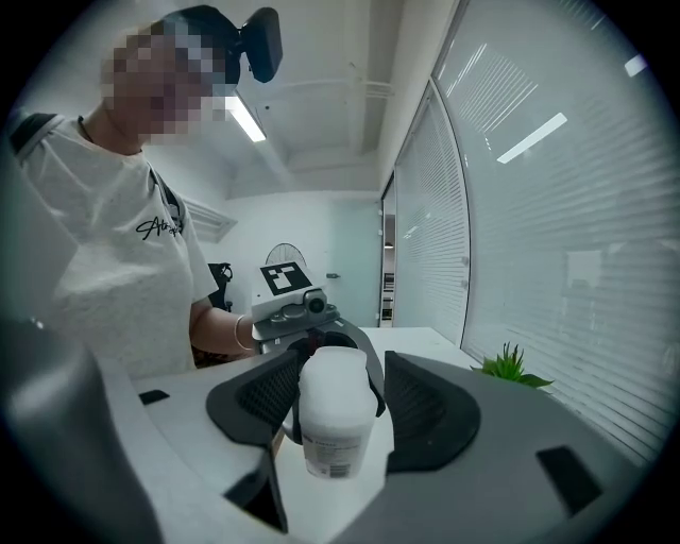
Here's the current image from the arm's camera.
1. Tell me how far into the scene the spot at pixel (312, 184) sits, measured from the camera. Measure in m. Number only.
2.60
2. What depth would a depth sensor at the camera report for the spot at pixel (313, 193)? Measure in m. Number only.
2.60
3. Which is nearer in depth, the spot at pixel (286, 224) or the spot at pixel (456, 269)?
spot at pixel (456, 269)
